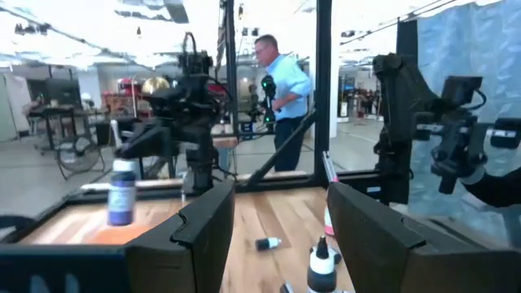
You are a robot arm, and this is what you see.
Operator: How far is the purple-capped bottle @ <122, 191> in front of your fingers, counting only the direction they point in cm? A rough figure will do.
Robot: 23 centimetres.
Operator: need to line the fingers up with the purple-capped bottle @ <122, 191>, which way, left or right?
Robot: Left.
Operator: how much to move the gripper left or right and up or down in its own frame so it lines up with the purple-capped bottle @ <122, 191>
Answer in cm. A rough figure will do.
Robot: 21 centimetres to the left, 13 centimetres down.
